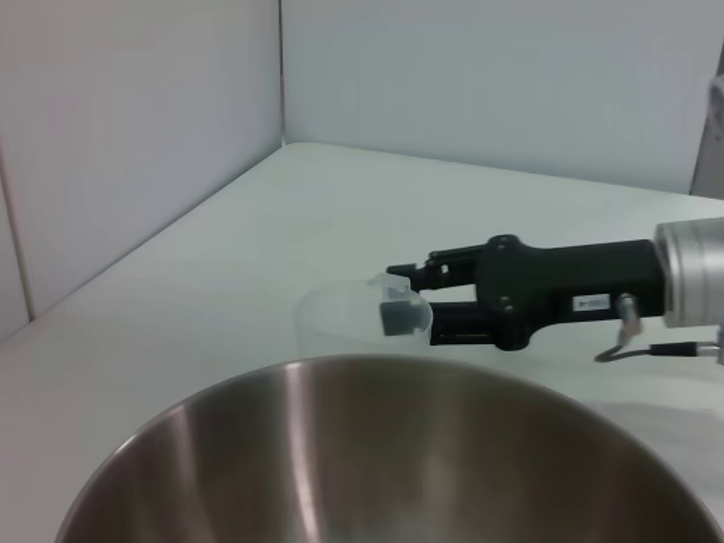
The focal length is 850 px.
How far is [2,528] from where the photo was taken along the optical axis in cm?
40.2

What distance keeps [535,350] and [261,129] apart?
1.313 ft

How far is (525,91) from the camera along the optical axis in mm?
783

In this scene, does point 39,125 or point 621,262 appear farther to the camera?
point 39,125

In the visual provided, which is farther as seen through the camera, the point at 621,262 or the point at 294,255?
the point at 294,255

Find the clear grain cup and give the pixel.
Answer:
[340, 318]

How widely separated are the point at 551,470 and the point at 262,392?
127 millimetres

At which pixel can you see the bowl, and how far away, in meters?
(390, 451), 0.389 meters

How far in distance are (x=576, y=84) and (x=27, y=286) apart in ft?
1.605

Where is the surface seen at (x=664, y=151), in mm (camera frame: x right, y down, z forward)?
(263, -104, 767)

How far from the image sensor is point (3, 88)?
0.500 metres

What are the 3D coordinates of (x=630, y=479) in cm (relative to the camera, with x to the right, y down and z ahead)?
(10.4, 8.1, 33.5)

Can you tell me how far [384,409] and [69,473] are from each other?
175 mm

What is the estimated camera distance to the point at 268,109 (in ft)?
2.742

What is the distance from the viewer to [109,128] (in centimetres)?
60.4

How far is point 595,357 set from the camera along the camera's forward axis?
1.753ft

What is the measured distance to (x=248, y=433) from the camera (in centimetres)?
36.8

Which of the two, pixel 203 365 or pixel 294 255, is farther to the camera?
pixel 294 255

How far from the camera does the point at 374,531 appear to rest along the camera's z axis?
0.387 metres
